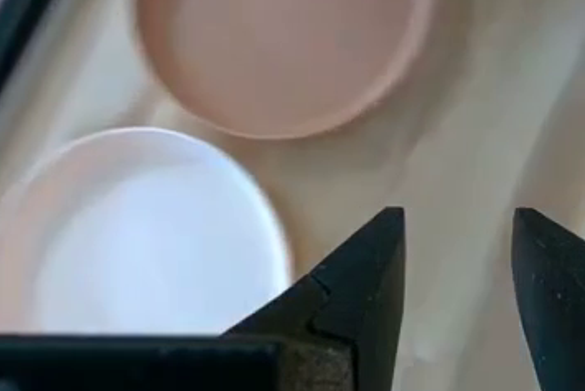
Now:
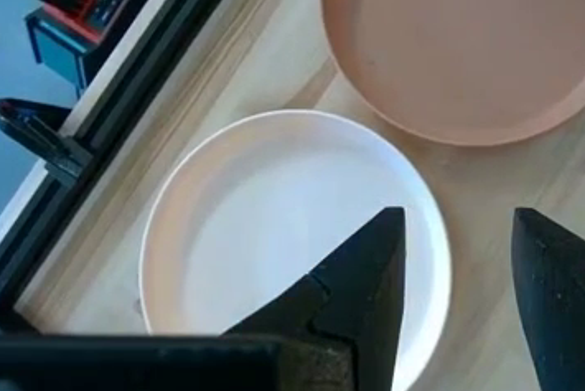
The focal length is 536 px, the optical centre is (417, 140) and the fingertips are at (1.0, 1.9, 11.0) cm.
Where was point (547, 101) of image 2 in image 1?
[365, 82]
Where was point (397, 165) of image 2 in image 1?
[231, 170]
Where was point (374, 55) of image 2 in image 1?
[196, 64]
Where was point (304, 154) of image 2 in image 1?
[137, 171]
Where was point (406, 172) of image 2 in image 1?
[239, 176]
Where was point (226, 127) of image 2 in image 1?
[55, 155]
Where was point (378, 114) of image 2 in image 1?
[203, 123]
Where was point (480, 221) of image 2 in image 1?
[319, 213]
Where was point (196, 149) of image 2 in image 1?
[27, 183]
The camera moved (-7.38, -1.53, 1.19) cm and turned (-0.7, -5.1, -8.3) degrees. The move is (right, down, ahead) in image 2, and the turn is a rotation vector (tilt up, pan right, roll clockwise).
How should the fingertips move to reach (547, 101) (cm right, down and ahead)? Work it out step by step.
Same point in image 1: (365, 82)
Lens distortion: small
Without the rotation = (365, 82) rotated by (0.7, 5.1, 8.3) degrees = (422, 72)
Parallax in x = 422 - 547 = -125 px
Pixels from centre = 422 - 417 = 5 px
Depth = (focal length * move right - pixels from centre * move ahead) / parallax = (536 * (-7.38) - 5 * 1.19) / (-125) = (-3955.68 - 5.95) / (-125) = -3961.63 / (-125) = 31.7 cm
Right of the camera = (x - centre x) * depth / focal length = (547 - 417) * 31.7 / 536 = 7.7 cm
Down from the camera = (y - centre y) * depth / focal length = (101 - 140) * 31.7 / 536 = -2.3 cm
From the fingertips = (right, down, depth) - fingertips = (7.7, -2.3, 31.7) - (1.0, 1.9, 11.0) = (6.7, -4.2, 20.7) cm
If I closed now, would that point be between the fingertips? no
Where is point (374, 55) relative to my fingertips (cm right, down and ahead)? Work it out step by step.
Same point in image 1: (196, 64)
Lens distortion: small
Without the rotation = (196, 64) rotated by (0.7, 5.1, 8.3) degrees = (263, 33)
Parallax in x = 263 - 374 = -111 px
Pixels from centre = 263 - 417 = -154 px
Depth = (focal length * move right - pixels from centre * move ahead) / parallax = (536 * (-7.38) - (-154) * 1.19) / (-111) = (-3955.68 - (-183.26)) / (-111) = -3772.42 / (-111) = 34.0 cm
Right of the camera = (x - centre x) * depth / focal length = (374 - 417) * 34.0 / 536 = -2.7 cm
Down from the camera = (y - centre y) * depth / focal length = (55 - 140) * 34.0 / 536 = -5.4 cm
From the fingertips = (right, down, depth) - fingertips = (-2.7, -5.4, 34.0) - (1.0, 1.9, 11.0) = (-3.7, -7.3, 23.0) cm
If I closed now, would that point be between the fingertips? no
